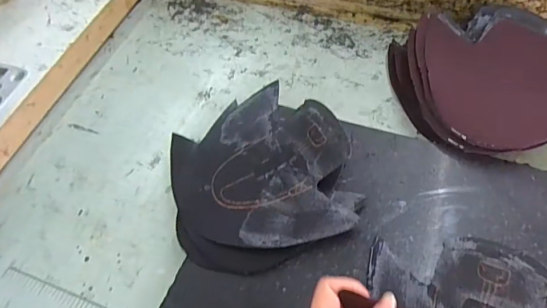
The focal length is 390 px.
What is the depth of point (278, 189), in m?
0.388
